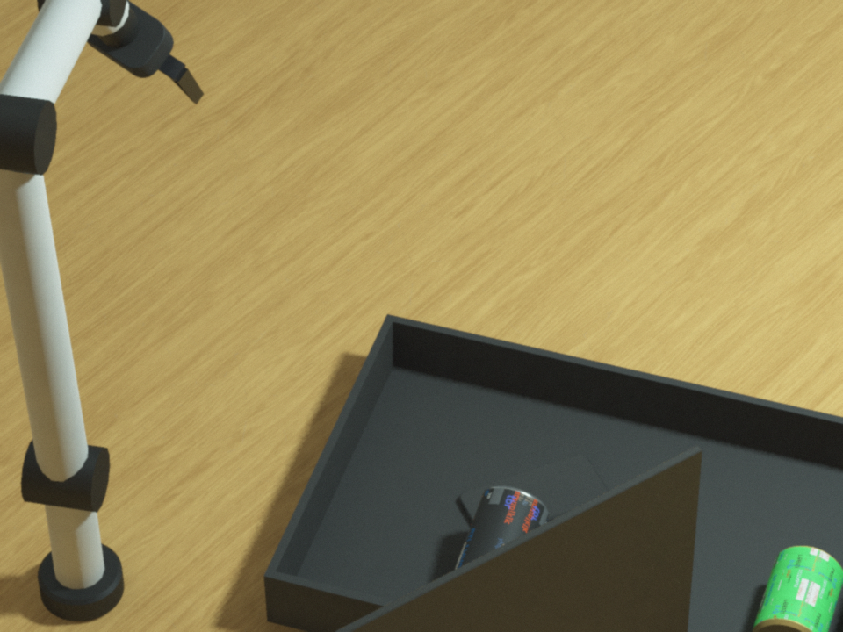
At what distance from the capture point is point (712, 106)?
3.752 m

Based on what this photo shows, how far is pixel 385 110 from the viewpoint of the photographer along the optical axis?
3755mm

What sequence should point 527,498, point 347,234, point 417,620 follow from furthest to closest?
point 347,234 → point 527,498 → point 417,620

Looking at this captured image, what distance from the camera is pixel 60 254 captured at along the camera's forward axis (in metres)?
3.582

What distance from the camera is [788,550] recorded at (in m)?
3.158

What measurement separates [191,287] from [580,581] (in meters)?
0.916

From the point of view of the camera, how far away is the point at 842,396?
3.405 meters

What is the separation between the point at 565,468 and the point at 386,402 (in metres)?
0.225

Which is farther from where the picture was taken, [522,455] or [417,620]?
[522,455]

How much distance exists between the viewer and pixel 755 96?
148.22 inches

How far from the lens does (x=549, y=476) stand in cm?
331.1

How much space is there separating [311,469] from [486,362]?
23.2 centimetres

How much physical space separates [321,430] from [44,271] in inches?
24.46

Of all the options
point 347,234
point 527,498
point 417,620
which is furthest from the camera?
point 347,234

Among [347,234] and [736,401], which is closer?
[736,401]

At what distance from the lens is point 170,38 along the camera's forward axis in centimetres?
311.5

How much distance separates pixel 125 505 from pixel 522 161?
70.7 centimetres

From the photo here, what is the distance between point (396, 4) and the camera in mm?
3898

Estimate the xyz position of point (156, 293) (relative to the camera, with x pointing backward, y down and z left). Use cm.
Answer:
(-353.3, -2.6, 30.9)

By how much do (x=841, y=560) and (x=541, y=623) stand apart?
56.8 centimetres

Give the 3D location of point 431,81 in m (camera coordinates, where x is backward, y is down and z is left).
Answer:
(-3.792, -0.294, -0.013)

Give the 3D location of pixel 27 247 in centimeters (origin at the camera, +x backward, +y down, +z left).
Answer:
(-279.9, -6.3, 36.4)

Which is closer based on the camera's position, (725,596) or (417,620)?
(417,620)
